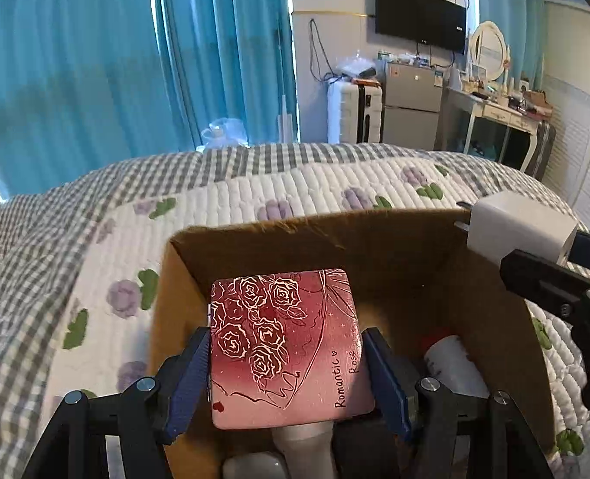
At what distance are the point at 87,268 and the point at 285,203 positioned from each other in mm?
254

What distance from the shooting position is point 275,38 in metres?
1.53

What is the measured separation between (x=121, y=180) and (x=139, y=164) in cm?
5.4

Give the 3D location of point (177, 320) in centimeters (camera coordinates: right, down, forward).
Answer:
(-6.7, 4.5, 13.6)

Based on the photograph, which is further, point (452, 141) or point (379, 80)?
point (452, 141)

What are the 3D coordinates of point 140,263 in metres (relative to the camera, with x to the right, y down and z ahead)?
(-0.173, 0.023, 0.262)

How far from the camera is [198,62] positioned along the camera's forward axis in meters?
1.58

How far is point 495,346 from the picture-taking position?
14.1cm

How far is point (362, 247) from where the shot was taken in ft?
0.60

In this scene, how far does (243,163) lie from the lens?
39.5 cm

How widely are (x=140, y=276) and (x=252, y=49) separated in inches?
76.90

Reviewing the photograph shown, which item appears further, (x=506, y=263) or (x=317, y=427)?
(x=317, y=427)

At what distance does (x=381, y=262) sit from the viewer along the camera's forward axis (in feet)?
0.65

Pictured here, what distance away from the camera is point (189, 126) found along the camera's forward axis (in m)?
1.89

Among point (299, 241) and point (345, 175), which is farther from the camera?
point (345, 175)

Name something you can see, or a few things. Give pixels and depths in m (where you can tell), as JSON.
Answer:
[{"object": "white tube", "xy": [310, 465], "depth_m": 0.125}, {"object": "open cardboard box", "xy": [254, 235], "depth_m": 0.156}, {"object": "pink square compact mirror", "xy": [288, 348]}]

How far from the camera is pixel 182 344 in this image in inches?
5.33

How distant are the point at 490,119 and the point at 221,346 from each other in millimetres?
2033
